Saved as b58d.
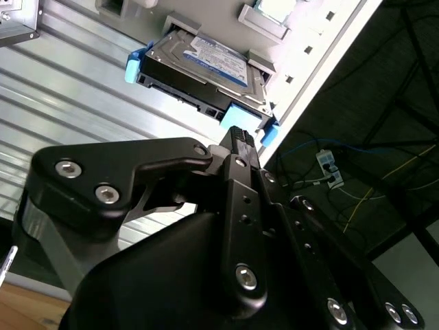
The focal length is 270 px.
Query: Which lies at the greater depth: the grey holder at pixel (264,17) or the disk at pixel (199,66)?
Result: The grey holder.
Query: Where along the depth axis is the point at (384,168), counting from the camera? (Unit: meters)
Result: 1.345 meters.
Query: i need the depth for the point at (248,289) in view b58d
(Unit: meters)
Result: 0.062 meters.
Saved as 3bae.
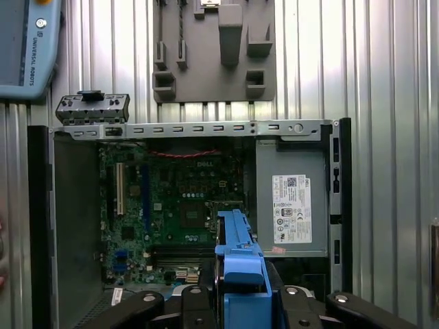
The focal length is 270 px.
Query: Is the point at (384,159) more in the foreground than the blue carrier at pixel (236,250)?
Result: No.
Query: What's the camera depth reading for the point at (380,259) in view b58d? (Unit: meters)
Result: 1.662 meters.
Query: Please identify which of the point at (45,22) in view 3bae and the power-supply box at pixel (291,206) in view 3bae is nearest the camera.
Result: The power-supply box at pixel (291,206) in view 3bae.
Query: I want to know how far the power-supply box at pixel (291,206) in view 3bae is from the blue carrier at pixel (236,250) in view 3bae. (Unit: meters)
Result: 0.182 meters.
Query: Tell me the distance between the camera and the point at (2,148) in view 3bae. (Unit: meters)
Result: 0.484 meters.
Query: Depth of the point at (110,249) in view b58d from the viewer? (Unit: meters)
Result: 0.072 meters.
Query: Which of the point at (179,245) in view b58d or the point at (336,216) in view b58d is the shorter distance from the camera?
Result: The point at (179,245) in view b58d.
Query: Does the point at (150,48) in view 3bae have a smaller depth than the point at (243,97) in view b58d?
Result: No.
